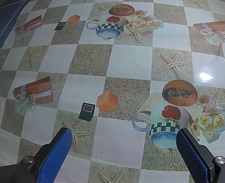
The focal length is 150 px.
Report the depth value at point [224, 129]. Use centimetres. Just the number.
16.2
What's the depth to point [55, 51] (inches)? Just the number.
10.2
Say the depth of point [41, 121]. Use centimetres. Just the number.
21.4
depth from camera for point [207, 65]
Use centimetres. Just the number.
20.1
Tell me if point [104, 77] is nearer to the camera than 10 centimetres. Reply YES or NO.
NO
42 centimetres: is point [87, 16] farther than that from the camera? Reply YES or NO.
NO
